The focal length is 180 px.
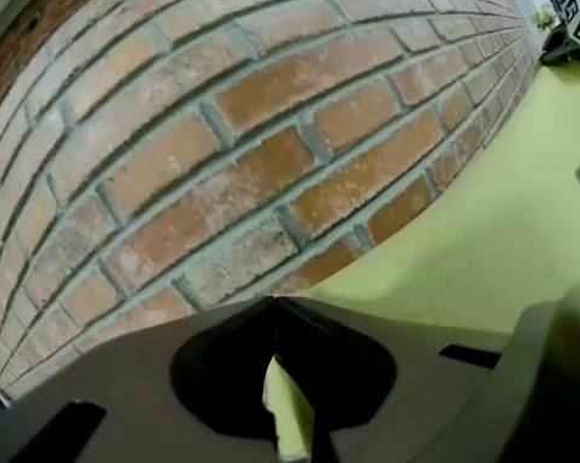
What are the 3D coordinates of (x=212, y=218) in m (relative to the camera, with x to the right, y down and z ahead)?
(-0.066, -0.010, 0.147)

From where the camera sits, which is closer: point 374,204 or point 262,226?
point 262,226

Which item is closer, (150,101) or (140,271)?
(150,101)

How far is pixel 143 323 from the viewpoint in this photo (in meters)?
0.158

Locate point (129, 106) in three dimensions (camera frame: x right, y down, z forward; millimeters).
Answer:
(-136, -104, 101)

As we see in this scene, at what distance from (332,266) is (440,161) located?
0.645 feet

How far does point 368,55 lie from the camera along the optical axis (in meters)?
0.137

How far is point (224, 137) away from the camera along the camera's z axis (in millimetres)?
131

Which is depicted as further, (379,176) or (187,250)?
(379,176)

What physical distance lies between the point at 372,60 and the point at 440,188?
0.179 meters

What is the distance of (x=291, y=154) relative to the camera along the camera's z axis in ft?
0.488

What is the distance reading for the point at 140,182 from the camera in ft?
0.402

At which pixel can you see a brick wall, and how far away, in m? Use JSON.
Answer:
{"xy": [222, 129], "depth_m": 0.129}

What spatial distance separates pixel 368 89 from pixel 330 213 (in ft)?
0.441

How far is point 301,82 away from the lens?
132 millimetres

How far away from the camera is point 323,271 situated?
19.0 cm

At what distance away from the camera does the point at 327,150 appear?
155mm

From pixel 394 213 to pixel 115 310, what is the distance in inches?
12.90
